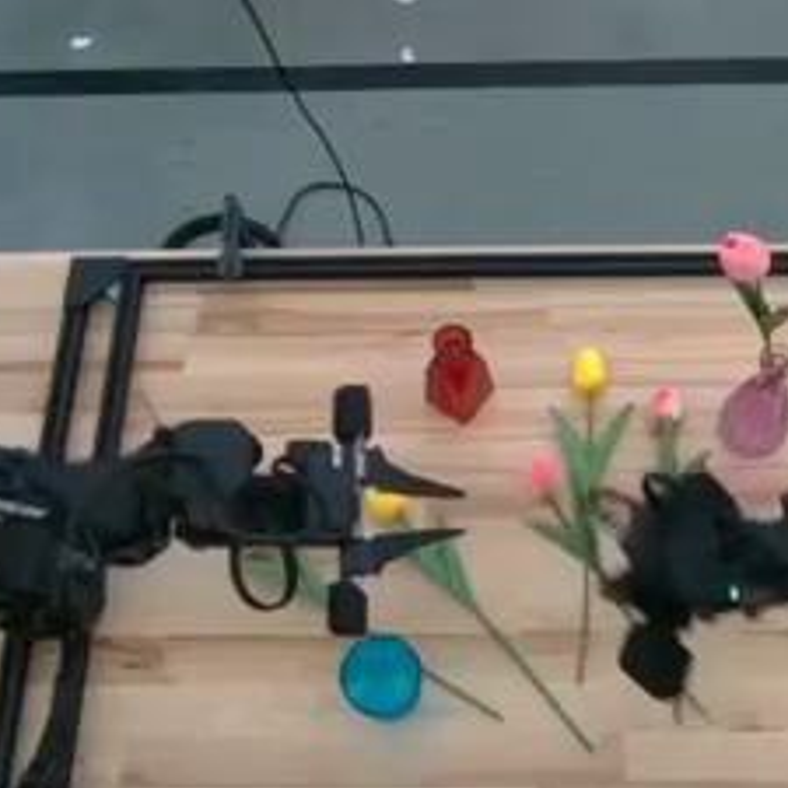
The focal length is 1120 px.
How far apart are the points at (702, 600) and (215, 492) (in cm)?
36.5
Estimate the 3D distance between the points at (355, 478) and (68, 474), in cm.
20.5
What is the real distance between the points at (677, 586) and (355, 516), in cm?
25.0
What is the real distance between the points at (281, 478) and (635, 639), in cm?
28.9
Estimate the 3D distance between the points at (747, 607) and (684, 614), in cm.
5.7
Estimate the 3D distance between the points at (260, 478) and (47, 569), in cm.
22.5
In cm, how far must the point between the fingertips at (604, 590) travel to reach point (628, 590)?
4.6
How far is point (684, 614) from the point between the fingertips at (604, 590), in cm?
9.8
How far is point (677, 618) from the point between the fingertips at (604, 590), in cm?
10.1
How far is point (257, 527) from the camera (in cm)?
82.4
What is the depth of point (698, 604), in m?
0.849
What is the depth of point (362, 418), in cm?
84.0
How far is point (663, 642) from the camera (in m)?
0.830
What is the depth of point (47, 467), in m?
0.784
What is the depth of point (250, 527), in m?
0.823
